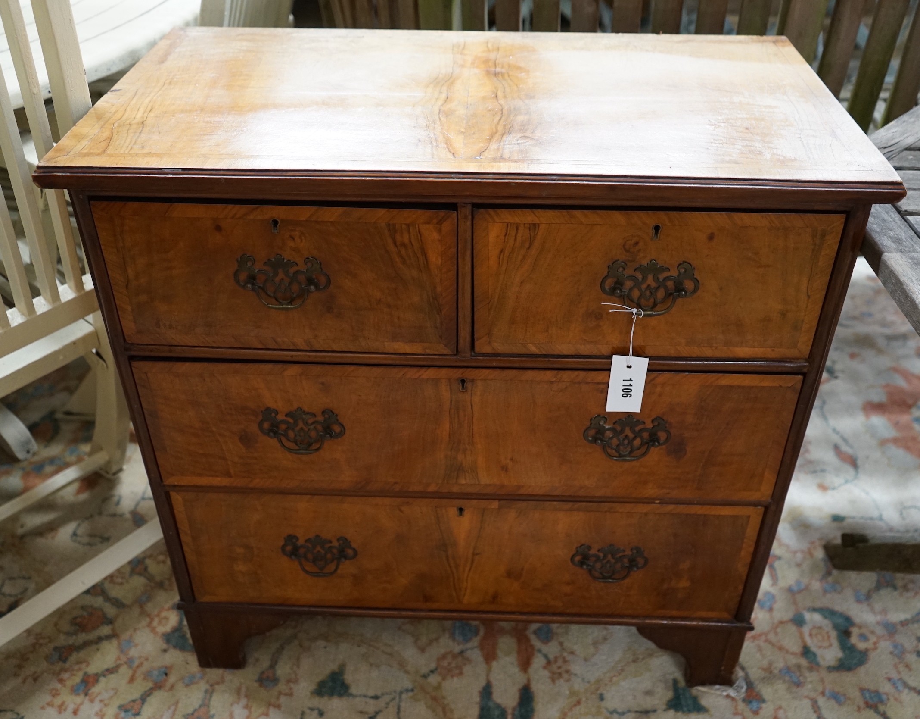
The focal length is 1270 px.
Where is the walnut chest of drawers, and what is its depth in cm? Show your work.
Pixel: (467, 319)
Edges: (99, 299), (834, 325)
Size in pixels = √((834 − 99)² + (325 − 299)²) = 735 px
Actual size ≈ 73.4 cm
Depth = focal length × actual size ÷ size in pixels = 1270 × 73.4 ÷ 735 = 126.8 cm
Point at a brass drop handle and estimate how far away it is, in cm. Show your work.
Pixel: (650, 286)
Edges: (601, 285), (698, 287)
Size in pixels = √((698 − 601)² + (287 − 285)²) = 97 px
Actual size ≈ 9.2 cm
Depth = focal length × actual size ÷ size in pixels = 1270 × 9.2 ÷ 97 = 120.5 cm
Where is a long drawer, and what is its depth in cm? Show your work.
Pixel: (464, 430)
Edges: (146, 416), (786, 435)
Size in pixels = √((786 − 146)² + (435 − 416)²) = 640 px
Actual size ≈ 66.2 cm
Depth = focal length × actual size ÷ size in pixels = 1270 × 66.2 ÷ 640 = 131.4 cm
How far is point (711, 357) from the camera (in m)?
1.244
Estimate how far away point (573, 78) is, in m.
1.332
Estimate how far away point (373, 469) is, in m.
1.350
